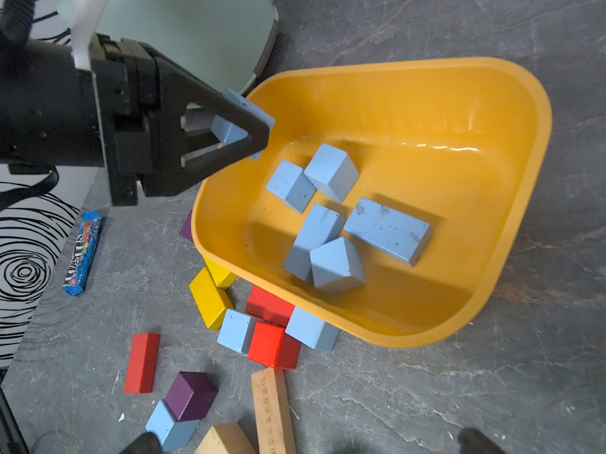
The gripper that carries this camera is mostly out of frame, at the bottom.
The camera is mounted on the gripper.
the yellow tub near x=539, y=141 camera range: 0.15 meters
the yellow tub side relative to gripper (left/right): right
gripper line to the yellow tub, vertical (wrist cam): up by 0.07 meters
